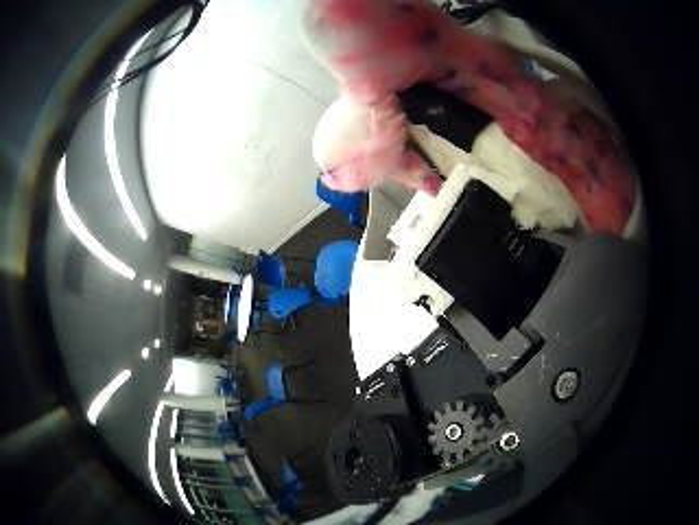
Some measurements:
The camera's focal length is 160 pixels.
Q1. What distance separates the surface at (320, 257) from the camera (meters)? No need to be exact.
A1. approximately 1.39 m

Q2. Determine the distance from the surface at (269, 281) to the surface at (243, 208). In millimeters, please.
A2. approximately 1517 mm

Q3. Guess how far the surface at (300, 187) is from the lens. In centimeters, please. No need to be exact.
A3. approximately 211 cm

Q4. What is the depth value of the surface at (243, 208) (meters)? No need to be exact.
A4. approximately 2.38 m

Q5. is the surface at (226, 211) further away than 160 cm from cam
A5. yes

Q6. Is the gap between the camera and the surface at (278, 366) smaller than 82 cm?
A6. no

